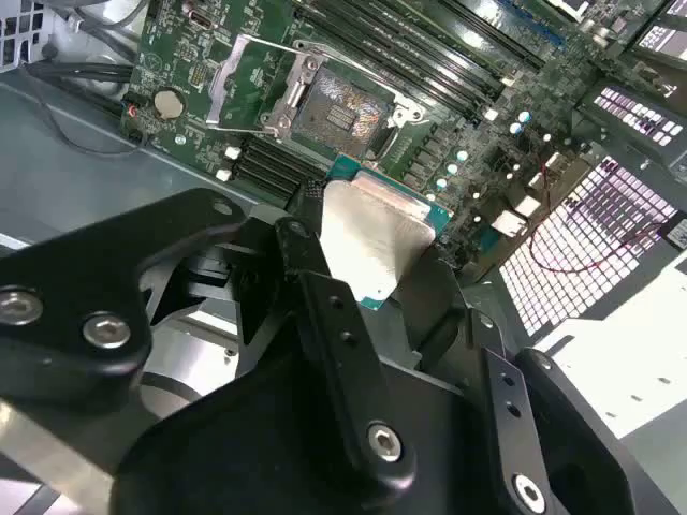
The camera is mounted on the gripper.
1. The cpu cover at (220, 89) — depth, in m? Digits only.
0.250
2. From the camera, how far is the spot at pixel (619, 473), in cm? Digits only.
8.4
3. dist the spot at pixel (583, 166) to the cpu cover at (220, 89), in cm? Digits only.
24.9
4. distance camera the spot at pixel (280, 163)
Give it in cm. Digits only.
33.1
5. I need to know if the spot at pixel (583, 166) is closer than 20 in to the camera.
Yes.
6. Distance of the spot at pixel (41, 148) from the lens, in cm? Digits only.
26.6
